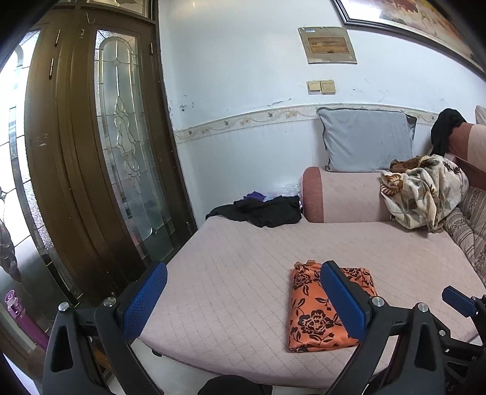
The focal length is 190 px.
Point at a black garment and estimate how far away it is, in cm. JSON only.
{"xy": [281, 210], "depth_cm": 85.5}
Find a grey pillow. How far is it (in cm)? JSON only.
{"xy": [361, 140], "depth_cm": 79.8}
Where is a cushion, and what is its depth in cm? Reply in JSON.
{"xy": [218, 317], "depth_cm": 44.0}
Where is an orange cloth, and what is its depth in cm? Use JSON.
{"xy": [316, 328], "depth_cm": 31.4}
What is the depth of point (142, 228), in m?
0.95
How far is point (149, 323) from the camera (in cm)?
42.8
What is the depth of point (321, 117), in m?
0.87
